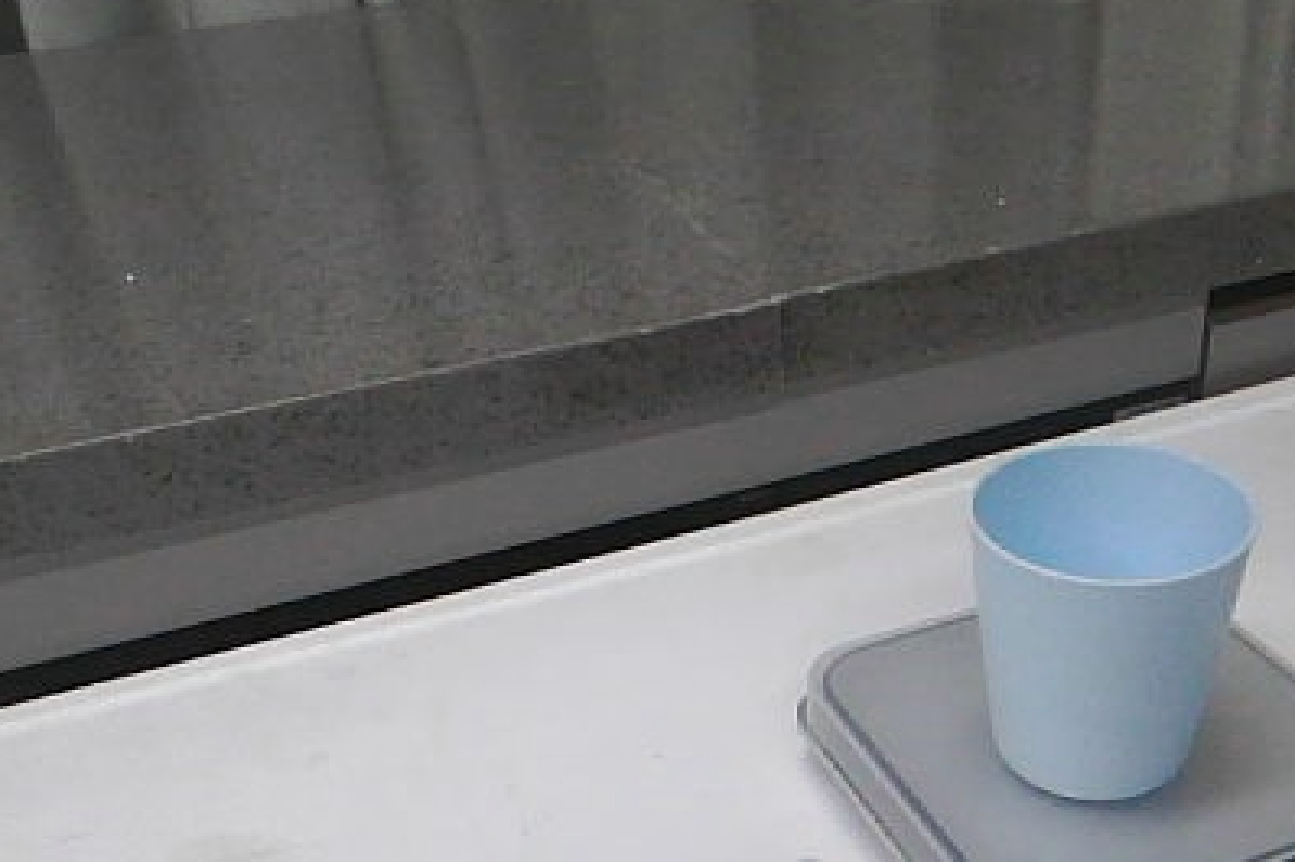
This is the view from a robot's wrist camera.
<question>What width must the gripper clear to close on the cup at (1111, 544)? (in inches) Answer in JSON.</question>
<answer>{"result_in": 2.5}</answer>
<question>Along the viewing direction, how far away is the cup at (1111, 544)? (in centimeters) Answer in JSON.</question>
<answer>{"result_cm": 46.0}</answer>
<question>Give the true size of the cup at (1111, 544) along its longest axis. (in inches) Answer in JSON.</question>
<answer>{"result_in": 4.0}</answer>
